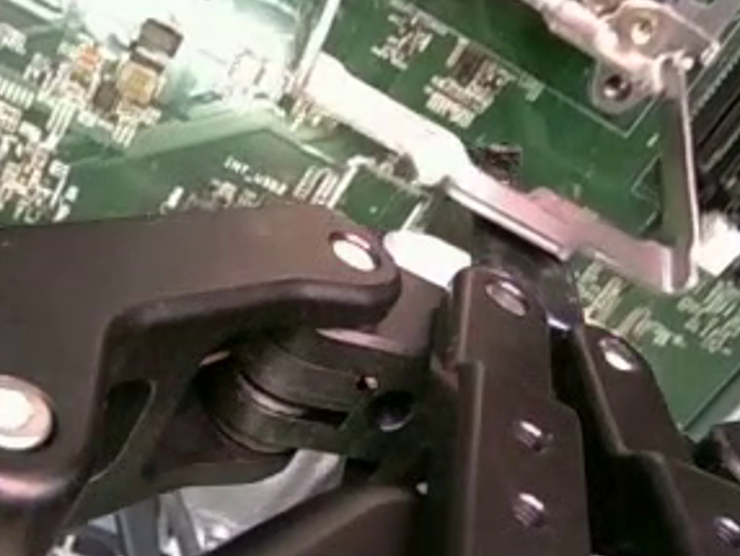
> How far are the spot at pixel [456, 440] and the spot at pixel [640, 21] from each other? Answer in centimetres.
11.6
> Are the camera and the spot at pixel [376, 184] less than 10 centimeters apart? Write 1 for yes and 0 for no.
0
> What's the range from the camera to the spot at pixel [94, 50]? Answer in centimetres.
19.0
